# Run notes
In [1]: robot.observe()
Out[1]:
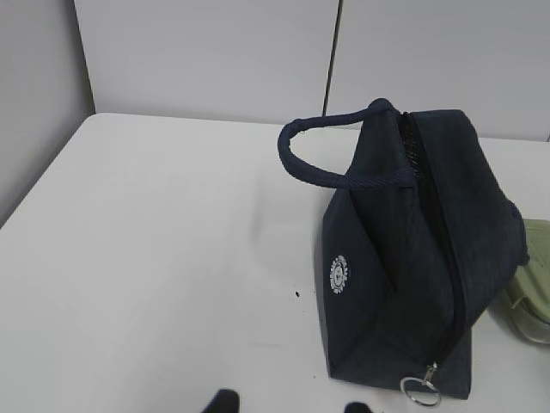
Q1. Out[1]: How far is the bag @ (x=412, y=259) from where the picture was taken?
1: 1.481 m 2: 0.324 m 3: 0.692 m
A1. 2

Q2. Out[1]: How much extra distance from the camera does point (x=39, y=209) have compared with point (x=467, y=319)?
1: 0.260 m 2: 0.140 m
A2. 1

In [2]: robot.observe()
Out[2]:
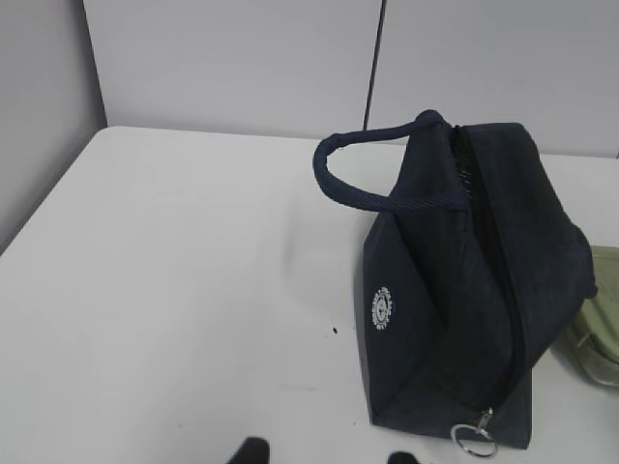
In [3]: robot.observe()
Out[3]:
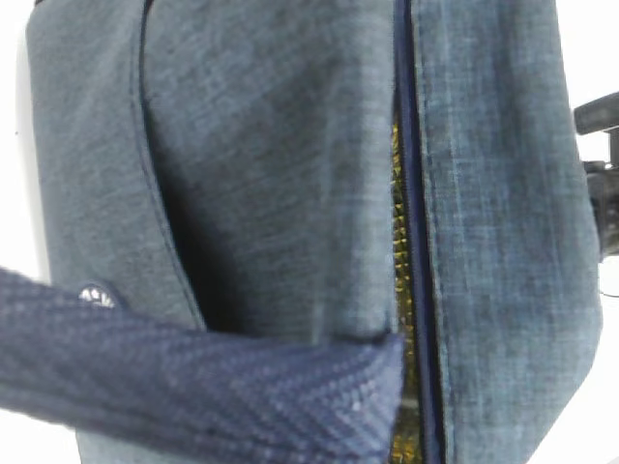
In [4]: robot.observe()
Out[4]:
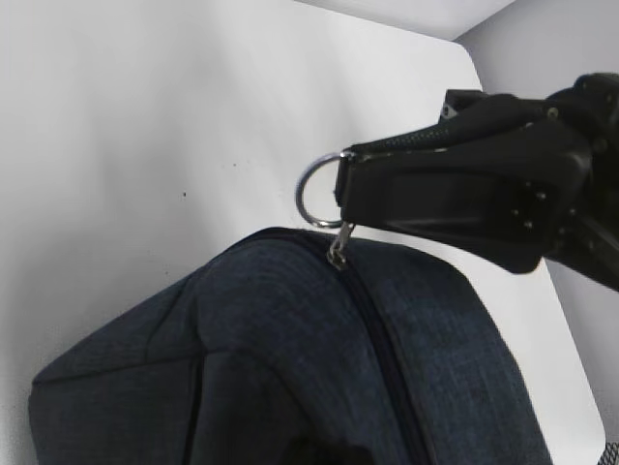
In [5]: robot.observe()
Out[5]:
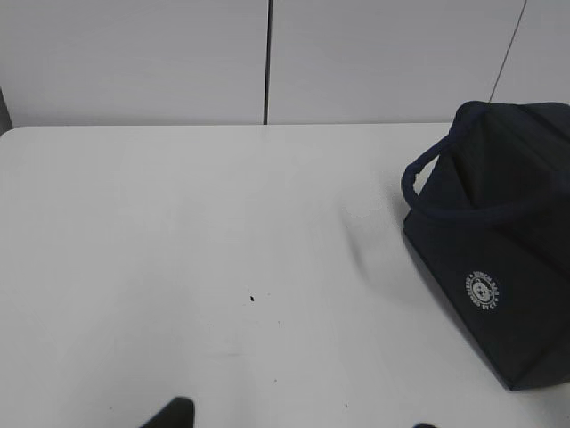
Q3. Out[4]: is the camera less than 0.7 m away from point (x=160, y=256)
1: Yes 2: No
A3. 1

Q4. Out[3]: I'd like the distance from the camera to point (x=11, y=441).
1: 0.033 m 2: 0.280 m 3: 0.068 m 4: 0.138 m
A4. 2

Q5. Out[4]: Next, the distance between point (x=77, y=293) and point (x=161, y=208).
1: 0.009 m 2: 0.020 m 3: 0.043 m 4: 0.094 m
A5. 4

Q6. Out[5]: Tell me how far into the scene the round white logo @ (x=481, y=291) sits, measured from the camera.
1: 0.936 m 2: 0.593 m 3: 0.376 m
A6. 3

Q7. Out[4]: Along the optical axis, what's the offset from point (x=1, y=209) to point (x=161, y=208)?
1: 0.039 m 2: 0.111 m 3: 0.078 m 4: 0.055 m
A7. 3

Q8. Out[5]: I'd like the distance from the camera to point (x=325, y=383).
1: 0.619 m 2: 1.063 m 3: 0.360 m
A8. 3

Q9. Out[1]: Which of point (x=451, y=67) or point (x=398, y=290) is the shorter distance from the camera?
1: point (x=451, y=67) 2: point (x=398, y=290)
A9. 2

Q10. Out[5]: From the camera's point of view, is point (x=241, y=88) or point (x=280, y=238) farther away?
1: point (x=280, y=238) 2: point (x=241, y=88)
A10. 2

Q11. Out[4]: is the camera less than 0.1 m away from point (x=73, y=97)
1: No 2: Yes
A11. 1

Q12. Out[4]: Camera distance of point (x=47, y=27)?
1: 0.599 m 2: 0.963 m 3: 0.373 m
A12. 3

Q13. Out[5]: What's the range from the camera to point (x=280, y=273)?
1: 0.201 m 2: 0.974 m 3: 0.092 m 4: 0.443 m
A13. 4

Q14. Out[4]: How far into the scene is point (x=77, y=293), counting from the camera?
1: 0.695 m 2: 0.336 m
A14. 2

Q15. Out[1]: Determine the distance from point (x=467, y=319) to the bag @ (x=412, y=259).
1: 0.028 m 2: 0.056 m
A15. 2

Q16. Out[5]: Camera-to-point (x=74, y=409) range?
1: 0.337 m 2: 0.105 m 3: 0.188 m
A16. 1

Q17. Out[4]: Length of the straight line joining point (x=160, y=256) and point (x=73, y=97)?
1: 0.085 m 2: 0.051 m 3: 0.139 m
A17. 3

